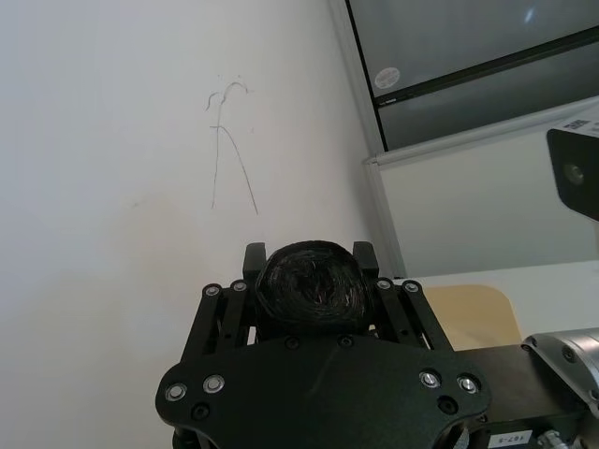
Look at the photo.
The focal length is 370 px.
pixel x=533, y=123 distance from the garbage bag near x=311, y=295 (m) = 1.016
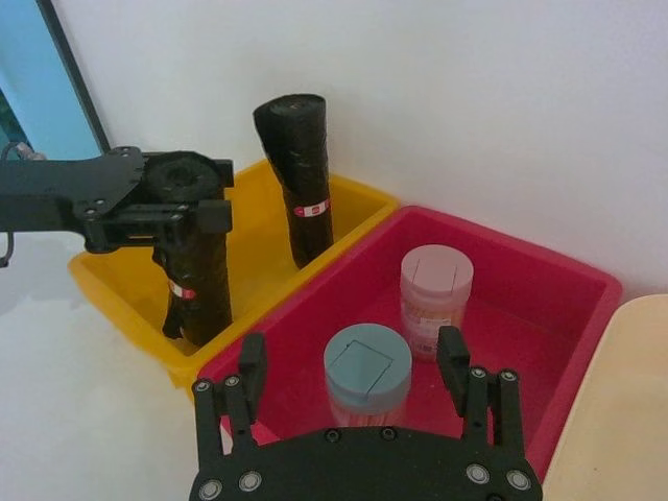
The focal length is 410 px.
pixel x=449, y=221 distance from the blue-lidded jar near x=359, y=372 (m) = 0.171
